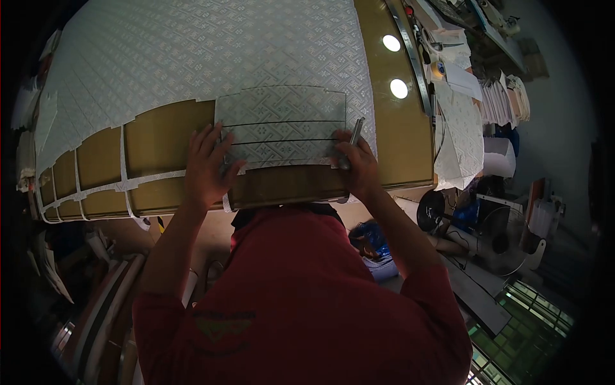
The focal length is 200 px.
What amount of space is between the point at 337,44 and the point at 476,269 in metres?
2.093

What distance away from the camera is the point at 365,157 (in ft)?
1.188

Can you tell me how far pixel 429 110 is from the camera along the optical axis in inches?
17.20

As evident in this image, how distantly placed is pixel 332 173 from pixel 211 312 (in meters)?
0.349

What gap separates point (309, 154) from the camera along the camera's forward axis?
40.2 centimetres

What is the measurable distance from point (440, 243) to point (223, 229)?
1.943m

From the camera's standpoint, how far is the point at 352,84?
0.391m

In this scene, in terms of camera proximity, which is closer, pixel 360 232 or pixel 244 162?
pixel 244 162

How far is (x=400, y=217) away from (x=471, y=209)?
80.92 inches

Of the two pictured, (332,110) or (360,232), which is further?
(360,232)

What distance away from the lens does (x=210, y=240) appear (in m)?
1.242

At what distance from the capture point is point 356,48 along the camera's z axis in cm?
37.4

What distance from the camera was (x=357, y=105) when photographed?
400mm

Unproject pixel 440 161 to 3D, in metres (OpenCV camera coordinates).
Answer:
(0.402, -0.077, 0.478)

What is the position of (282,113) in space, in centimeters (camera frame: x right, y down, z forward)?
(-4.3, -15.0, 37.9)

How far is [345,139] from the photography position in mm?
403

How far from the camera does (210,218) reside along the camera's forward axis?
133.4cm

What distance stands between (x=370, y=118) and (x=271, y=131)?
0.220 meters

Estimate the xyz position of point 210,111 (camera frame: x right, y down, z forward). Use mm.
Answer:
(-197, -160, 356)

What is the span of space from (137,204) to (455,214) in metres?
2.419
